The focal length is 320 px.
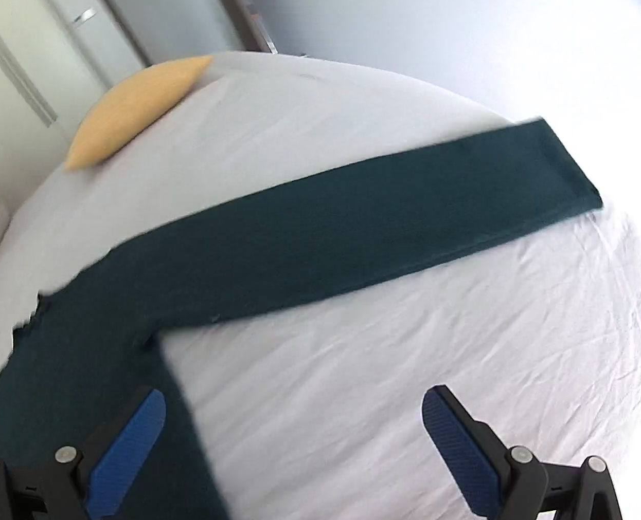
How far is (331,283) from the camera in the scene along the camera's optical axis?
210 millimetres

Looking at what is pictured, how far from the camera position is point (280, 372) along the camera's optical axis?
0.182 metres

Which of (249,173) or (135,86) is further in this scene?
(135,86)

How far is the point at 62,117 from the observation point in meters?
1.557

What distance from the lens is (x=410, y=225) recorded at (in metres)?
0.219

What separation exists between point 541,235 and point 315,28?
2.183 meters

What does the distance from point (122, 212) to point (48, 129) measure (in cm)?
213.5

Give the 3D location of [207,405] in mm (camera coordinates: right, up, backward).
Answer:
(-72, -93, -180)

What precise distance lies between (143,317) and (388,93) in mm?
373

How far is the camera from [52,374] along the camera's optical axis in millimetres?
230

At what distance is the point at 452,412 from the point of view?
8.6 cm

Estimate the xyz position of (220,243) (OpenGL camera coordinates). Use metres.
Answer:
(-0.087, 0.015, -0.268)

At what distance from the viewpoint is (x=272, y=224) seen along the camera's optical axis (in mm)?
262

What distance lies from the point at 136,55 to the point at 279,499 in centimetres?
331.3

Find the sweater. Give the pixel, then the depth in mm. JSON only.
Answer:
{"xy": [291, 243], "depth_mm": 242}

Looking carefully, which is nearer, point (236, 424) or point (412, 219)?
point (236, 424)

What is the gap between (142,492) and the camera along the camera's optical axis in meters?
0.145

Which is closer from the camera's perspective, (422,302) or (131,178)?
(422,302)
